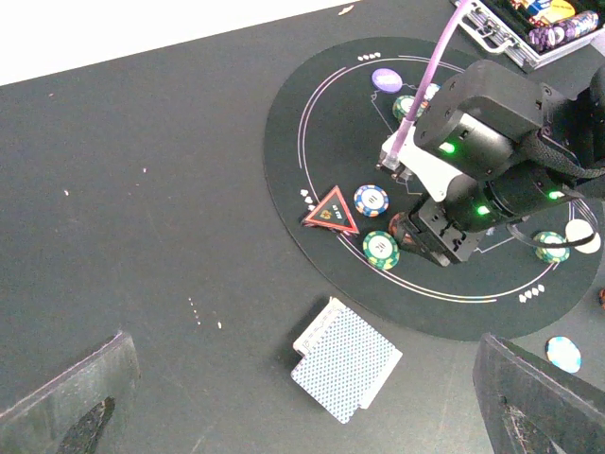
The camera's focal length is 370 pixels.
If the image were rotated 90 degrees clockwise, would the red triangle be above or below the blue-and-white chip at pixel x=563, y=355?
above

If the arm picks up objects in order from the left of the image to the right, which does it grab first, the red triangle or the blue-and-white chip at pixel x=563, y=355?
the red triangle

